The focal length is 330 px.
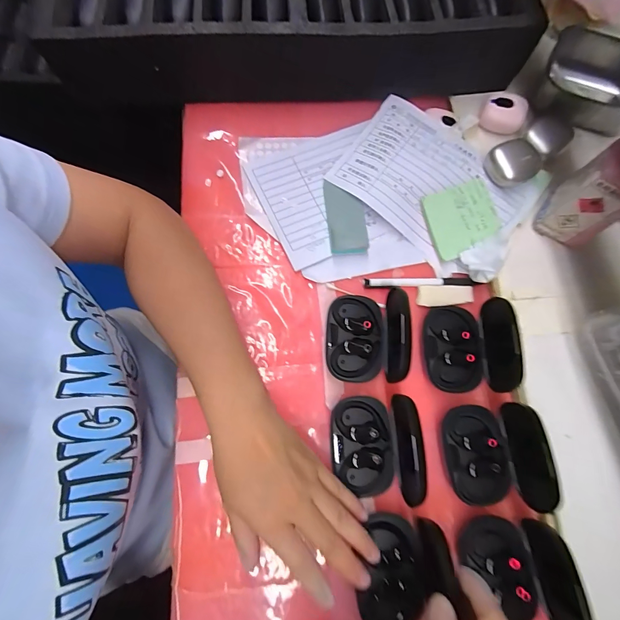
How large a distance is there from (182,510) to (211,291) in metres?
0.200

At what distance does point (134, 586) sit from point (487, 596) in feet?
2.269

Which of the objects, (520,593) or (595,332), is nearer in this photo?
(520,593)

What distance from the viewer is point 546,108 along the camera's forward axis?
0.410 meters

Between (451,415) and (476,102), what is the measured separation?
0.409 meters

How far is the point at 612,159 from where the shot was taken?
297 mm

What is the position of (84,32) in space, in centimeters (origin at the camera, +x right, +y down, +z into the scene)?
(-22.8, -28.1, 33.7)

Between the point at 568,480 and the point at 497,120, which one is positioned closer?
the point at 568,480

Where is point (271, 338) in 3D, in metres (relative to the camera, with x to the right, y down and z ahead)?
(-0.040, 0.029, 0.349)

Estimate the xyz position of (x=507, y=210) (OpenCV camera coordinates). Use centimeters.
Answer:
(22.4, -11.3, 37.9)

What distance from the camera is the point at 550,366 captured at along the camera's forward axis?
34.8 centimetres

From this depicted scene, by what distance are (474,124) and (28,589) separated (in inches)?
21.83

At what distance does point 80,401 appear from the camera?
0.733 ft

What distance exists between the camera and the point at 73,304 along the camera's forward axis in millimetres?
224

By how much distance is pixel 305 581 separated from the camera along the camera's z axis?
0.802 ft

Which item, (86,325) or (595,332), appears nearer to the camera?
(86,325)

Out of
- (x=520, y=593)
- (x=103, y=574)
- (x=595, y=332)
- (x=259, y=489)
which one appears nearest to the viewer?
(x=103, y=574)

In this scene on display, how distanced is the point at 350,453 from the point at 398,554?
0.317 ft

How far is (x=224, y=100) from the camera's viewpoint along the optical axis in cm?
42.0

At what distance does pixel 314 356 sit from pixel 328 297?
0.067m

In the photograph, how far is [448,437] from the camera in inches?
12.54

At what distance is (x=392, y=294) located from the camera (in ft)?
1.016

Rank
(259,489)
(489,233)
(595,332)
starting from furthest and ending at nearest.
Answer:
1. (489,233)
2. (595,332)
3. (259,489)
